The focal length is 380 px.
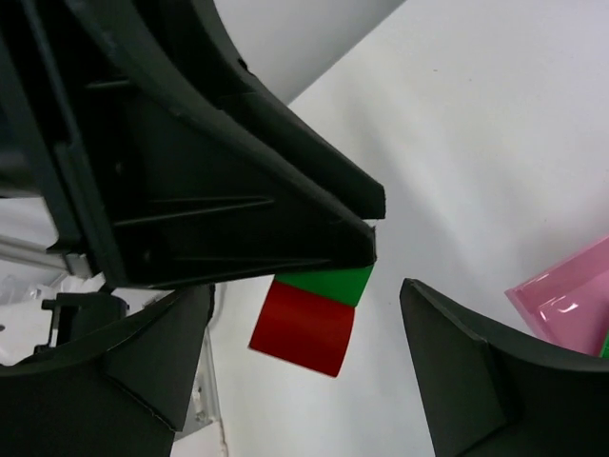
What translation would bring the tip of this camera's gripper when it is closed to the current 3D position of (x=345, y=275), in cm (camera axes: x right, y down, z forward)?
(1.4, -0.7, -2.1)

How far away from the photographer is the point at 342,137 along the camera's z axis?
43.7 centimetres

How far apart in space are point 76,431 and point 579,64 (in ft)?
1.290

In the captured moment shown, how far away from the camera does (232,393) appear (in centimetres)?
41.5

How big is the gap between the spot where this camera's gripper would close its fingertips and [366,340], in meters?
0.212

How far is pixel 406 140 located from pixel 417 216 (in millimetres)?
86

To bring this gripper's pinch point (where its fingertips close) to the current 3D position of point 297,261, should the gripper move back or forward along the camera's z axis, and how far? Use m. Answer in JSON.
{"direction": "back", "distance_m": 0.027}

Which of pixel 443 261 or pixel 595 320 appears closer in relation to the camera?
pixel 595 320

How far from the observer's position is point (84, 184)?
10.6cm

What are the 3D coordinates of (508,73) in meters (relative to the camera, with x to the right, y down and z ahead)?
(0.179, -0.145, 0.337)

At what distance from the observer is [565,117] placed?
297mm

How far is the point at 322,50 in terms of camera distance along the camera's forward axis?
0.576m

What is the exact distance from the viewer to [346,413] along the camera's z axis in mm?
329

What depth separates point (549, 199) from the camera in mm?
286

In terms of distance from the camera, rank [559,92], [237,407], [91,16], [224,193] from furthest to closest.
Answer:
[237,407] → [559,92] → [224,193] → [91,16]

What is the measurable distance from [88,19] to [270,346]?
4.08 inches

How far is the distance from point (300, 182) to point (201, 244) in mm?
41

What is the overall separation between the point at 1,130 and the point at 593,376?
0.525ft

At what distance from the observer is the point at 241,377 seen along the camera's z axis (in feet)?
1.362

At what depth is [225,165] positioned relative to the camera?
112 millimetres

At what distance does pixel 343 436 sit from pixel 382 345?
0.086 meters

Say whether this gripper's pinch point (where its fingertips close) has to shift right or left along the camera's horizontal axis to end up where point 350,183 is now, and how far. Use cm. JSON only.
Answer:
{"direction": "right", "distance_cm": 1.8}

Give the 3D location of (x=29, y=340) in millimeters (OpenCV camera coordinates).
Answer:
(-254, 96, 333)

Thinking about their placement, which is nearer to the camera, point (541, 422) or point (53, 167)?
point (541, 422)

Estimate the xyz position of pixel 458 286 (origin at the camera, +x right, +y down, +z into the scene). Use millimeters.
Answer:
(120, 43, 306)

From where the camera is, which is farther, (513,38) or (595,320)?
(513,38)

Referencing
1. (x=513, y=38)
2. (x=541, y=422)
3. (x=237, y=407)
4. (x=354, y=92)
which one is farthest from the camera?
(x=354, y=92)
